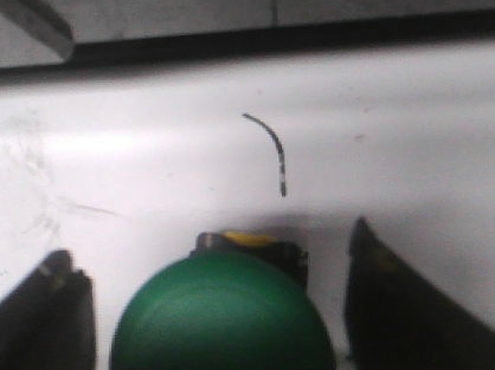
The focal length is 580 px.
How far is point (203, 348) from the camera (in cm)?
9.9
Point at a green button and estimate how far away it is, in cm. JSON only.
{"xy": [223, 344], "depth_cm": 9.9}
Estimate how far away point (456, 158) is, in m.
0.17
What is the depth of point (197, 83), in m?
0.19
